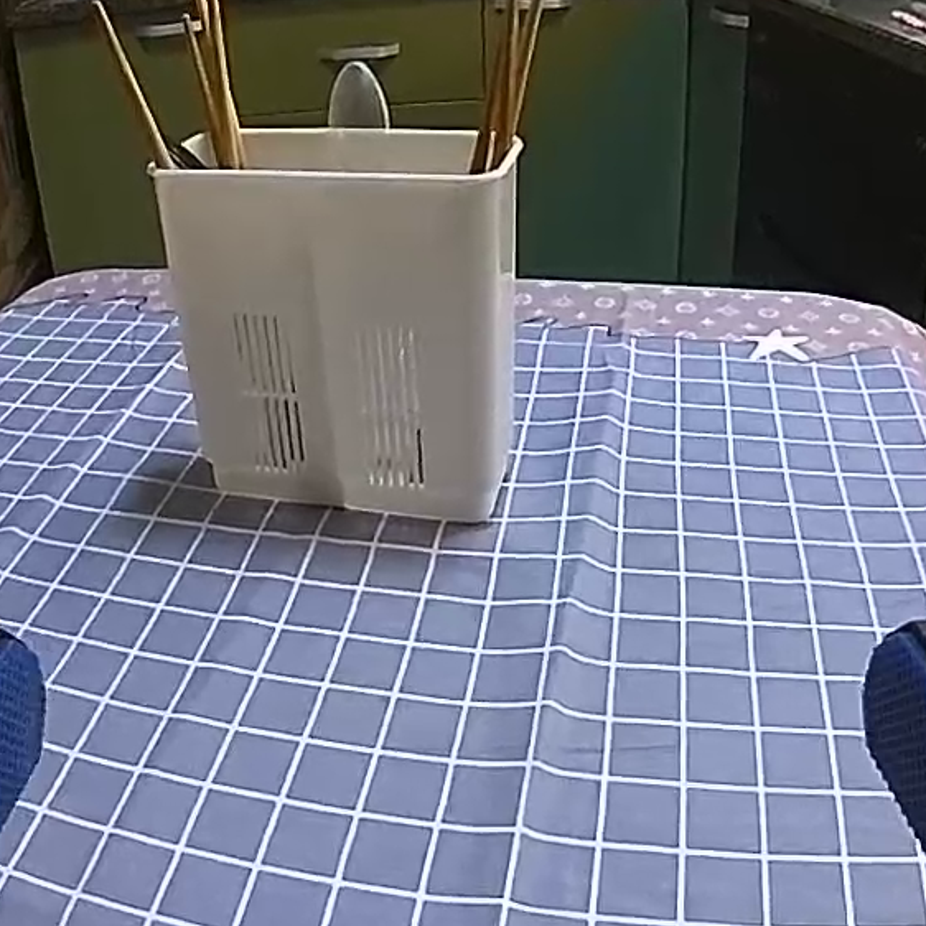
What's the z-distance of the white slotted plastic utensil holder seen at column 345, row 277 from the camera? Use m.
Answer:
Estimated at 0.387 m.
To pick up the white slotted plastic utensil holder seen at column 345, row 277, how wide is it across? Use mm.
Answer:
Somewhere near 139 mm.
